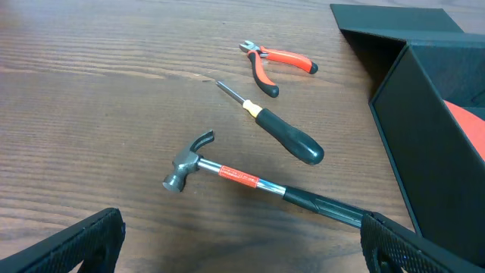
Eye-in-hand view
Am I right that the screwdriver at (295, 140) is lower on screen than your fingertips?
No.
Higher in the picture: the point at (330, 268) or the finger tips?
The finger tips are higher in the picture.
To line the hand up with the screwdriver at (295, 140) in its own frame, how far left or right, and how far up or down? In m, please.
It's 0.049m to the right and 0.032m down in the gripper's frame.
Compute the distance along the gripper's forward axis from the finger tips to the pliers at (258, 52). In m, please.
0.267m more.
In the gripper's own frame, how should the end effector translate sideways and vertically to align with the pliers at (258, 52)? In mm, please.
The in-plane displacement from the gripper axis to the pliers at (258, 52) amounts to 19mm to the right and 30mm up.
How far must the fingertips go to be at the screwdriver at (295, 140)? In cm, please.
Approximately 14.8cm.
